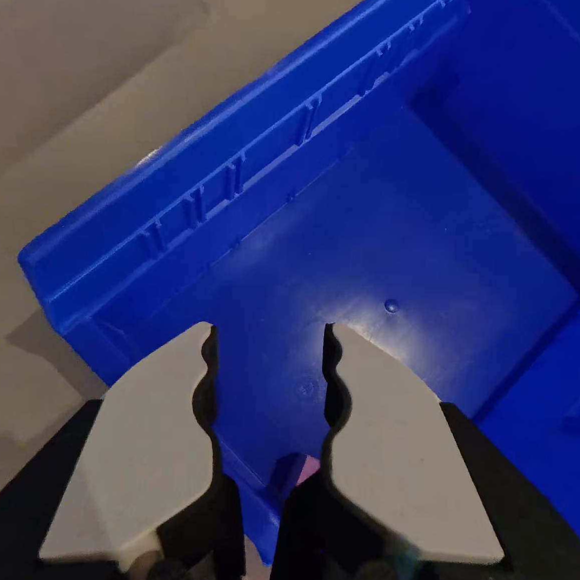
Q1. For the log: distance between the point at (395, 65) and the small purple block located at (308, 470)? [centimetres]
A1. 21.8 centimetres.

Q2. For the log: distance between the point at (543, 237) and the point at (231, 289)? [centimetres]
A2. 21.6 centimetres.

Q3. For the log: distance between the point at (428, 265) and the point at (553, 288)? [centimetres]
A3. 9.1 centimetres.

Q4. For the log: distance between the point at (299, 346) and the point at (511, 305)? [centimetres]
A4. 14.6 centimetres.

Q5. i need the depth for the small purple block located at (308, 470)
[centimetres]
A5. 19.6 centimetres.

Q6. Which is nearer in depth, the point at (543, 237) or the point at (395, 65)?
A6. The point at (395, 65).

